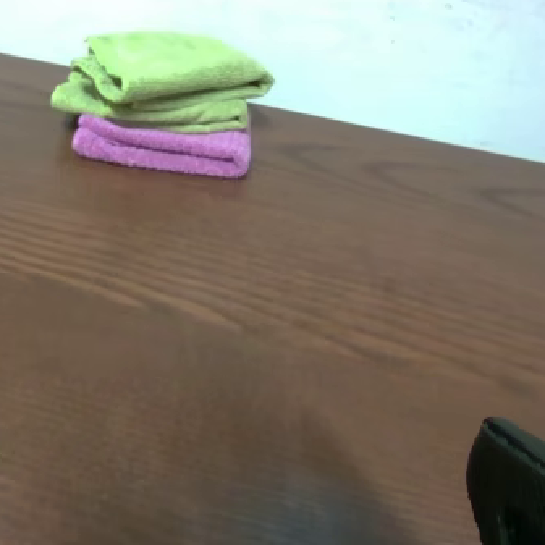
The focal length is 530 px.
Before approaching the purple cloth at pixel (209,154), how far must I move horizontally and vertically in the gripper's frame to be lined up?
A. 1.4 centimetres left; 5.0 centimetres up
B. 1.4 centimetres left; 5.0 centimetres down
B
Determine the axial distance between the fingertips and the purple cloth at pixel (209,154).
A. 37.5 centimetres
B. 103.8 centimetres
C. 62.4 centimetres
A
